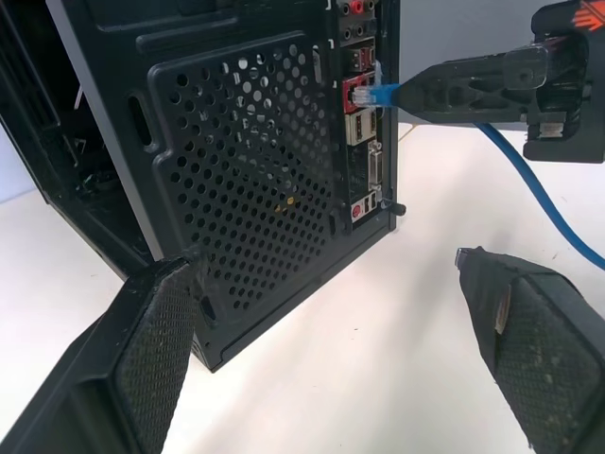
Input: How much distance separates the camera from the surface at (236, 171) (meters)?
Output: 0.187
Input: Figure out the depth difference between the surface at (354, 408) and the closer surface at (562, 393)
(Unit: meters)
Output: 0.126
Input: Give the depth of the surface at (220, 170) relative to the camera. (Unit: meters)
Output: 0.178
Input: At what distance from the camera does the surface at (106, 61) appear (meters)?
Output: 0.133
